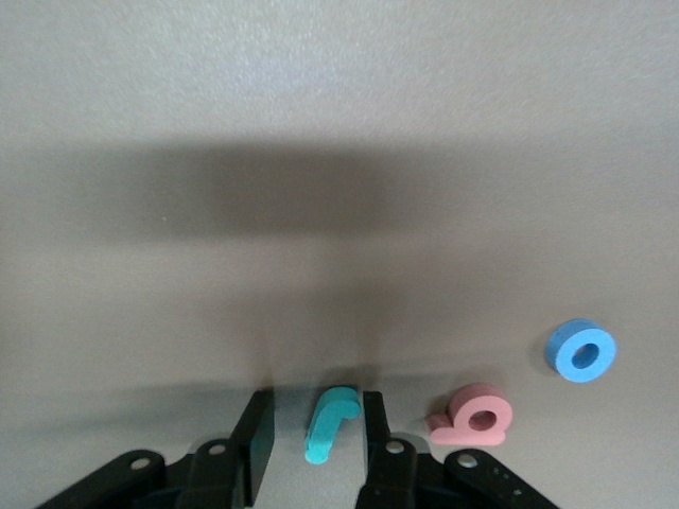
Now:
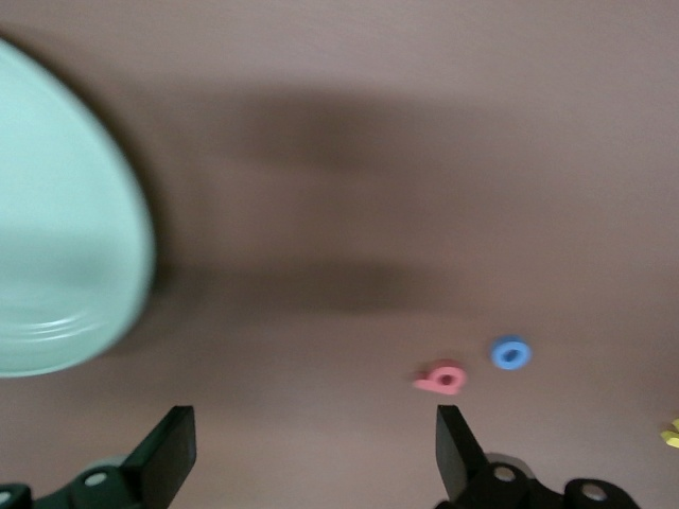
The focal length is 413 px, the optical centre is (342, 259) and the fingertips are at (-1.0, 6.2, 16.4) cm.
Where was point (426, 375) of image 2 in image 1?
[449, 418]
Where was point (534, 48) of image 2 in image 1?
out of view
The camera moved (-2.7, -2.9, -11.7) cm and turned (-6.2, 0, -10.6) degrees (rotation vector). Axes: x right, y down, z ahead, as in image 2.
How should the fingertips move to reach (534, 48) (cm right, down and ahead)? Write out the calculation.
In image 1: out of view, so can't triangulate
Depth by eye: about 20.0 cm
Right of the camera: about 9.4 cm
Down from the camera: about -10.4 cm
From the fingertips = (right, down, depth) - fingertips = (9.4, -10.4, 20.0) - (-1.0, 6.2, 16.4) = (10.4, -16.6, 3.6) cm
Between the fingers? no
